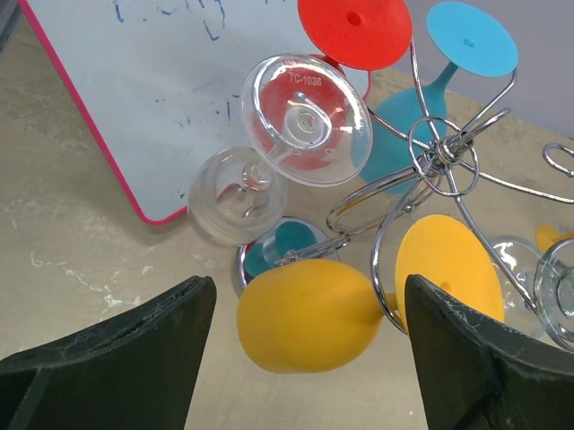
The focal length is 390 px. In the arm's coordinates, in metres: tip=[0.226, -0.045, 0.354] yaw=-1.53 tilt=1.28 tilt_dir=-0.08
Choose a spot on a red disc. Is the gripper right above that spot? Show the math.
Red disc: pixel (358, 30)
Going straight down, the gripper lands at: (201, 355)
Offset right in the image ≈ 0.029 m
Offset up in the image ≈ 0.158 m
Image right, in the arm's axes = (cos(yaw), sin(yaw)) = (cos(-1.53), sin(-1.53)) = (0.041, -0.999)
Image up, in the arm's axes = (-sin(yaw), cos(yaw)) = (0.999, 0.041)
Move = offset right · image right + offset up · image up = 0.029 · (0.041, -0.999) + 0.158 · (0.999, 0.041) = (0.159, -0.022) m
New position = tip + move = (0.226, -0.045) + (0.159, -0.022) = (0.385, -0.067) m
Length of the move = √(0.159² + (-0.022)²) = 0.161 m
Lined up (within 0.02 m)? 0.161 ≥ 0.02, so no
